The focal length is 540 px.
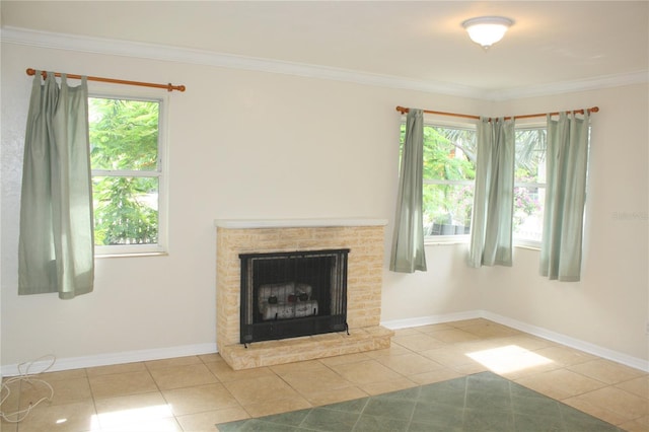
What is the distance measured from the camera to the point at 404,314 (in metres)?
5.53

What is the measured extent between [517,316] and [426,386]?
6.89ft

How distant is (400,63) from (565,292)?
8.78 ft

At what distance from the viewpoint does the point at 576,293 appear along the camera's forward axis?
5059 millimetres

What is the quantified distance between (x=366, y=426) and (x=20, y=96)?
3.24m

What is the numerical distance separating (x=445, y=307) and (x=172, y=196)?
3.12m

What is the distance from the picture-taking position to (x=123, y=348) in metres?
4.25

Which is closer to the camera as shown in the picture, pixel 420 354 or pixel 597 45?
pixel 597 45

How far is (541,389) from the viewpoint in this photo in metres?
4.02

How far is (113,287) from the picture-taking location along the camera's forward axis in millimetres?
4188

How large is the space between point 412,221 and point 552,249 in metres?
1.31

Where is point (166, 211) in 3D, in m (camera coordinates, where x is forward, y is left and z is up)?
(4.36, 1.26, 0.04)

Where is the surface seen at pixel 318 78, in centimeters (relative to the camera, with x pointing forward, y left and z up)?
(484, 5, 122)

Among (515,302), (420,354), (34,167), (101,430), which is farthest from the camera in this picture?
(515,302)

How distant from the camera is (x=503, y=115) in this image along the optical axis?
19.0ft

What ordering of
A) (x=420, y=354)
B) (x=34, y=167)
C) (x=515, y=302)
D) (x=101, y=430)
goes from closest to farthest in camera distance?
(x=101, y=430)
(x=34, y=167)
(x=420, y=354)
(x=515, y=302)

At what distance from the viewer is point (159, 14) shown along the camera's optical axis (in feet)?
11.0

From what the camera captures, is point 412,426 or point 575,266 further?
point 575,266

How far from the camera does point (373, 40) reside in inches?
148

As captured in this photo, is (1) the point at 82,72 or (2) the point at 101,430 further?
(1) the point at 82,72

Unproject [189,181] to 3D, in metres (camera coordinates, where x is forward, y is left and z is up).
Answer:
(4.39, 1.09, 0.28)

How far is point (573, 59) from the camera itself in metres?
4.15

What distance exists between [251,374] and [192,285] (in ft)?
2.95
